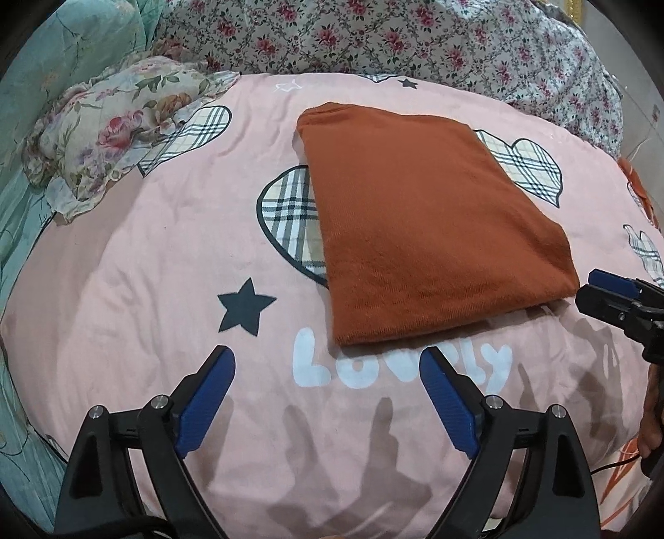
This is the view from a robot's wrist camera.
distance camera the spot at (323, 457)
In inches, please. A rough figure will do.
about 5 inches
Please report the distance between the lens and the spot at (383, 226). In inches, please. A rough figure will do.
about 7 inches
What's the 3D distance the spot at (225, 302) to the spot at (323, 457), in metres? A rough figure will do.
about 0.13 metres
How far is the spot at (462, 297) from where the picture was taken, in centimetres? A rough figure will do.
about 16 centimetres
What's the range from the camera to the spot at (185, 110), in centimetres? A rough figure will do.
about 36 centimetres
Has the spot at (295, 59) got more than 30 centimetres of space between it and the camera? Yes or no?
yes
